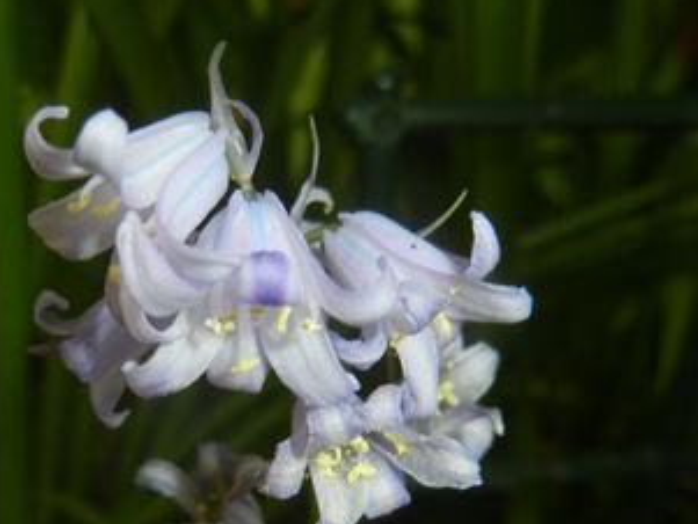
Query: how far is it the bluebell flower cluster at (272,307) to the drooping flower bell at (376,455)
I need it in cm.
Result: 3.9
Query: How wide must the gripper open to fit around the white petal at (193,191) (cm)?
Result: 0.6
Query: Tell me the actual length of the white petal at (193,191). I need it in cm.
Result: 1.5
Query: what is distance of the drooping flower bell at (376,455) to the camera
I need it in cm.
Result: 28.1
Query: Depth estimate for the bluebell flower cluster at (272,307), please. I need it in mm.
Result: 250
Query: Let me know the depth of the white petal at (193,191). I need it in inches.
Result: 9.9
